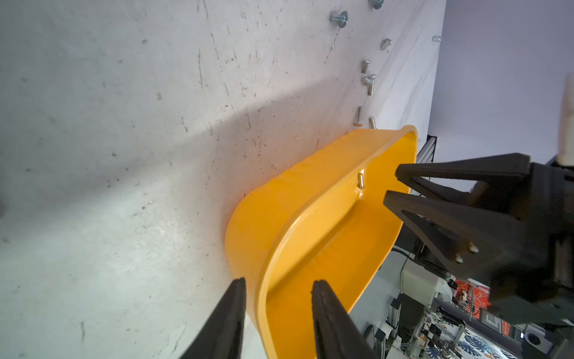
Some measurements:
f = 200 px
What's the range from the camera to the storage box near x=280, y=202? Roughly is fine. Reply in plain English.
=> From the lens, the storage box near x=280, y=202 is about 14 centimeters away.
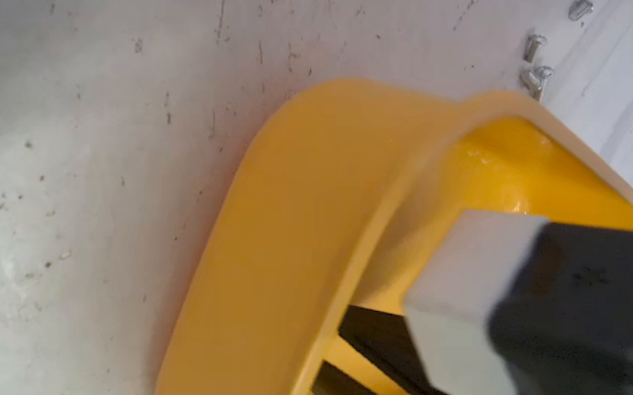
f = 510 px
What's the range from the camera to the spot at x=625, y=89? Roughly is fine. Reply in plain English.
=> From the lens, the spot at x=625, y=89 is about 41 centimeters away.
